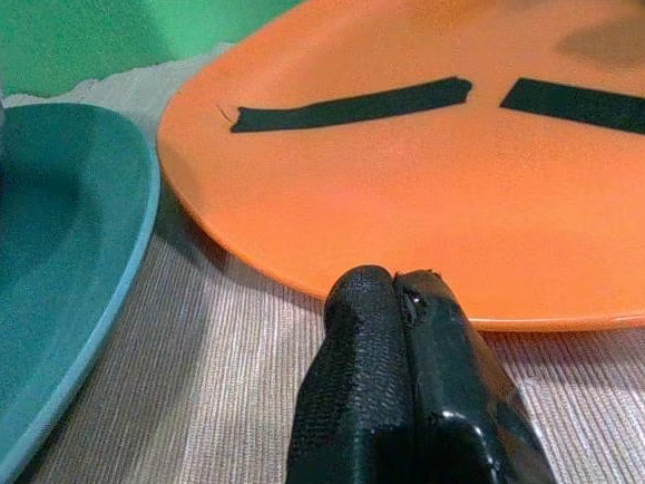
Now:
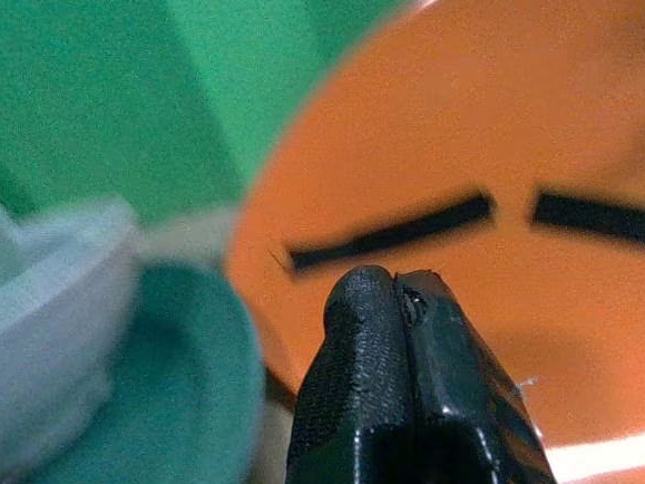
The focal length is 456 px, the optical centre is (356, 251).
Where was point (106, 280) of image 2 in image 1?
out of view
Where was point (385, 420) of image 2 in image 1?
on the gripper
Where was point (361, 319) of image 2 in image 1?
on the gripper
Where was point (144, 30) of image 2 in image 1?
out of view
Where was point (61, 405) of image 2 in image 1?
out of view
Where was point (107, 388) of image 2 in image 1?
out of view
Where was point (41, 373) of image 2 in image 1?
out of view
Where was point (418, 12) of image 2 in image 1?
out of view
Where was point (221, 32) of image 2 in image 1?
out of view
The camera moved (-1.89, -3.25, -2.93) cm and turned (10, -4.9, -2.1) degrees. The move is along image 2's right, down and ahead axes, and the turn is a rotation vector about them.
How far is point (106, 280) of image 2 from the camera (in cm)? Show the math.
Match in image 1: out of view, so can't triangulate
Depth ~ 14.5 cm
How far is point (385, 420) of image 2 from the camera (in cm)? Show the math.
Match in image 1: it moves with the camera, so can't triangulate
Depth ~ 5.8 cm
